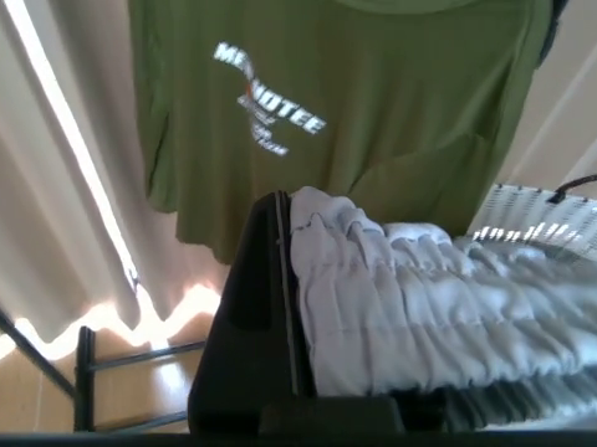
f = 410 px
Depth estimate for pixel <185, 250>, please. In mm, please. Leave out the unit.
929
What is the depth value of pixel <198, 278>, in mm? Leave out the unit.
1029
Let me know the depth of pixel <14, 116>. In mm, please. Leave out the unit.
566
